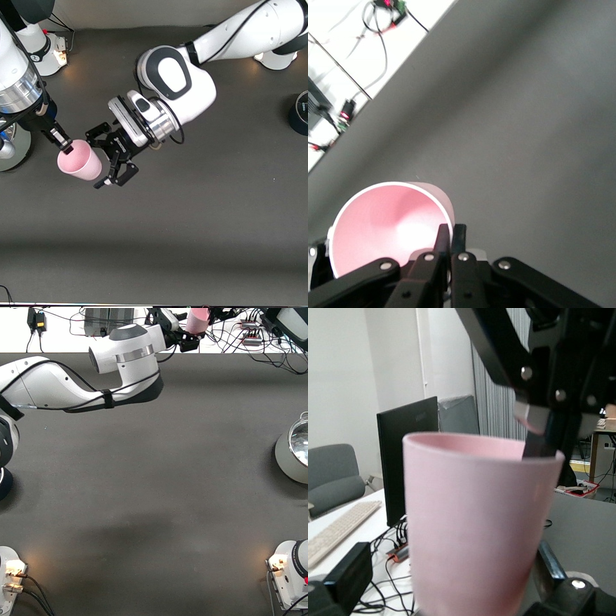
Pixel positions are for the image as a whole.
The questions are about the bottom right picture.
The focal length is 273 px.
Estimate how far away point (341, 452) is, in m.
1.975
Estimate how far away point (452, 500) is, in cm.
10.7
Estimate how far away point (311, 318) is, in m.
2.068
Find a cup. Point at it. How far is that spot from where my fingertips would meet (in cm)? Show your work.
Where the fingertips would meet: pixel (452, 558), depth ~ 16.4 cm
Cup: pixel (474, 515), depth ~ 10.7 cm
Ahead = object depth - fingertip depth = 10.7 - 16.4 = -5.7 cm
Right of the fingertips ~ 1.2 cm
Down from the fingertips ~ -3.8 cm
Straight-line distance = sqrt(ahead**2 + right**2 + down**2) = sqrt((-5.7)**2 + 1.2**2 + (-3.8)**2) = 7.0 cm
